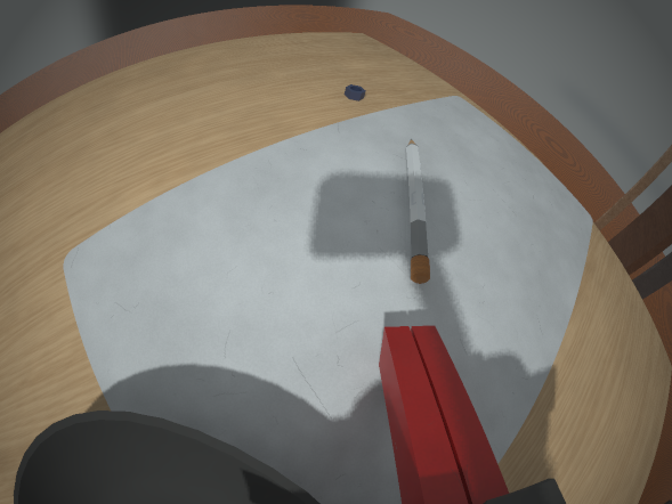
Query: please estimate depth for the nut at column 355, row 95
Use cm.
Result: 22.4
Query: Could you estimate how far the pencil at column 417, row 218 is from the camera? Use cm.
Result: 15.2
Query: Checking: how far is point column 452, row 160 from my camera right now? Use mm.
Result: 208
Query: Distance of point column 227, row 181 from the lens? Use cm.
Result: 15.2
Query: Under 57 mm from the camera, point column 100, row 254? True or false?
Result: False
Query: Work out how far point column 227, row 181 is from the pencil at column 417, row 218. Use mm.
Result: 109
